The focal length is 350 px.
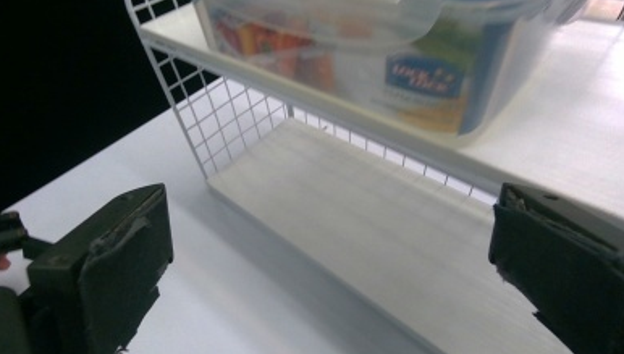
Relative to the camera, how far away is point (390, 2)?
0.117 meters

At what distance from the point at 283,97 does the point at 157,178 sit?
313 mm

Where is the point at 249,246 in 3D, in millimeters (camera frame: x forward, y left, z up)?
(368, 66, -73)

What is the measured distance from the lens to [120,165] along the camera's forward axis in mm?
483

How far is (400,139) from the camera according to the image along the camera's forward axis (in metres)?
0.164

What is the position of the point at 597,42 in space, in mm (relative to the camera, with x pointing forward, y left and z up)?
(195, -155, 73)

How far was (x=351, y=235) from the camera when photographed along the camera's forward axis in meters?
0.347

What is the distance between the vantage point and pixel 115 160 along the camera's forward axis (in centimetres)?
49.2

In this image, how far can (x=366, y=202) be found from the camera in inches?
14.65

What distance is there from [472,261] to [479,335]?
2.56 inches

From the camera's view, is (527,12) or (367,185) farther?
(367,185)

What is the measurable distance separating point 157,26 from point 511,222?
0.303 meters

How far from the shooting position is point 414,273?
31.2cm

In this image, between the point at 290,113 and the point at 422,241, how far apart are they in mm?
259

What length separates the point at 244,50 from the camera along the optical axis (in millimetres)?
203

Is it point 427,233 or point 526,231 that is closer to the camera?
point 526,231

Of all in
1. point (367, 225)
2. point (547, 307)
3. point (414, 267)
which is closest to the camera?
point (547, 307)

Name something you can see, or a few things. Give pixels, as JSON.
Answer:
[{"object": "clear box", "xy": [411, 67]}]
